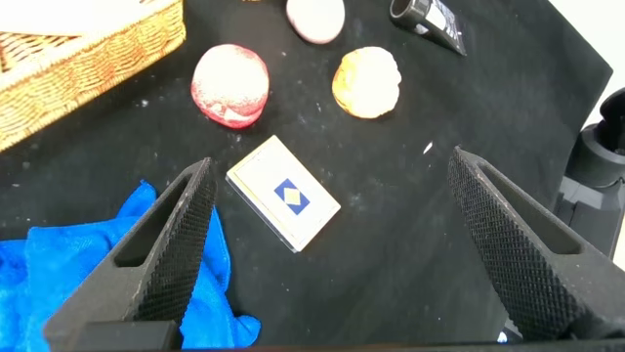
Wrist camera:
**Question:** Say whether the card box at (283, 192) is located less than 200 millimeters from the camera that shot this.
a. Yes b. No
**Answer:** b

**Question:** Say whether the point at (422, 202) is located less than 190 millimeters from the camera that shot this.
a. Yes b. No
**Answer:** b

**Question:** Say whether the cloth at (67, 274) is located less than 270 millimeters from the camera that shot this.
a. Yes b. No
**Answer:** a

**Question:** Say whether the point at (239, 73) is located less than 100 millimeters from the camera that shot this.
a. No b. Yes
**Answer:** a

